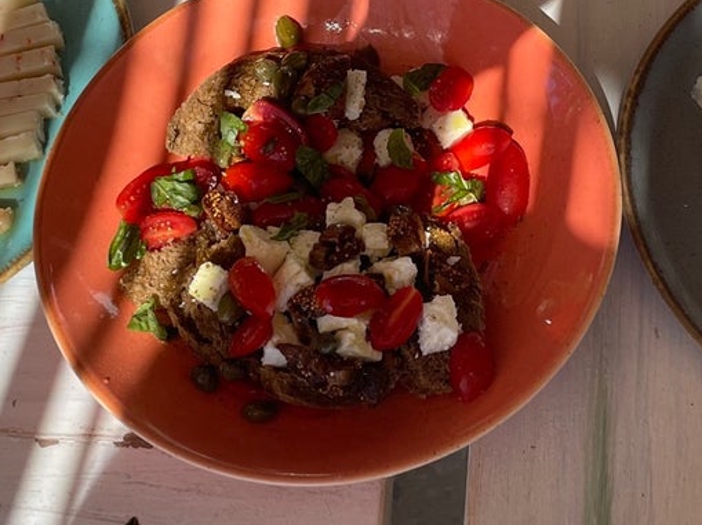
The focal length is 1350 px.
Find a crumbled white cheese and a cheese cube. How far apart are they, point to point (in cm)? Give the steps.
Crumbled white cheese: at (437, 325), depth ~ 55.5 cm
Cheese cube: at (210, 284), depth ~ 57.4 cm
Offset in the image plane ~ 9.8 cm
Depth offset = 57.4 - 55.5 = 1.9 cm
Straight-line distance = sqrt(offset in the image plane**2 + depth offset**2) = sqrt(9.8**2 + 1.9**2) = 10.0 cm
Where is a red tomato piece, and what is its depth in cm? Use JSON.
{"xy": [509, 182], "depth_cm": 60.0}
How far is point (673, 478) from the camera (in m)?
0.577
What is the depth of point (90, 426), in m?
0.615
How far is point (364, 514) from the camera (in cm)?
58.5
